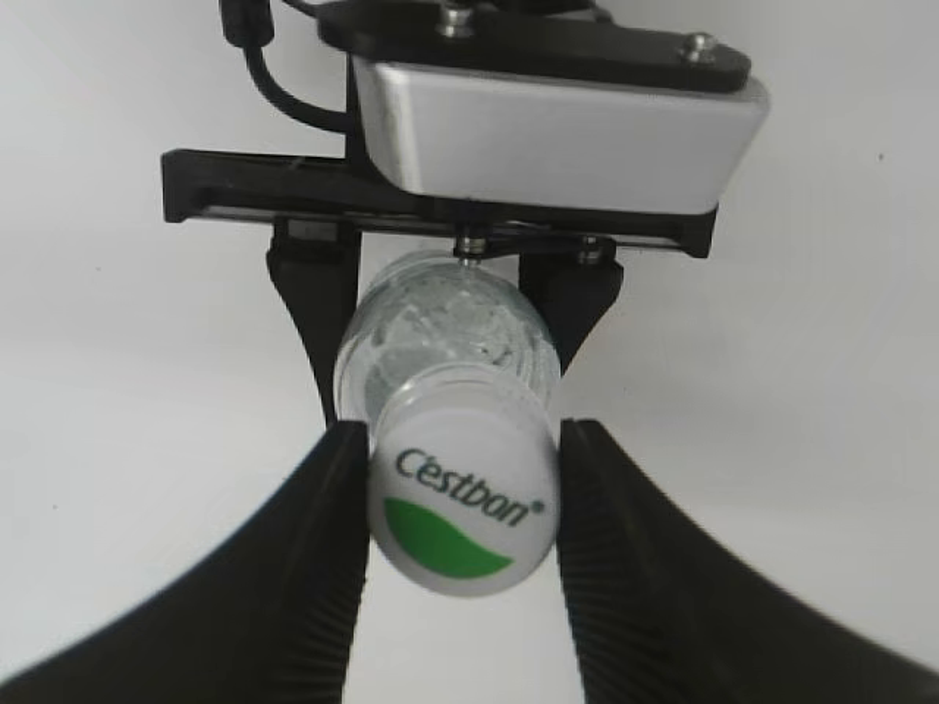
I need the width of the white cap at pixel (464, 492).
Approximately 1.1 inches.
